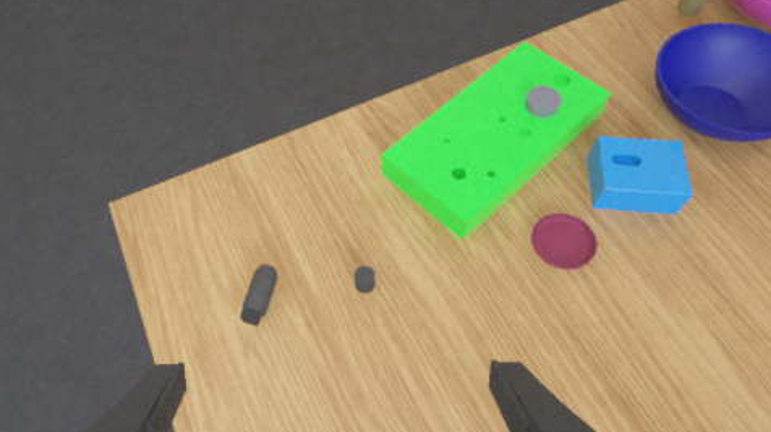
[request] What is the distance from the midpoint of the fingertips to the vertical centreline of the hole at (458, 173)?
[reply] Roughly 240 mm
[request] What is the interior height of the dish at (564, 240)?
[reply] Roughly 6 mm
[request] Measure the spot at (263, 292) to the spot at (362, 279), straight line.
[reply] Roughly 77 mm
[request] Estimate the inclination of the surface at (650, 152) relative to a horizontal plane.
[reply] Roughly 0°
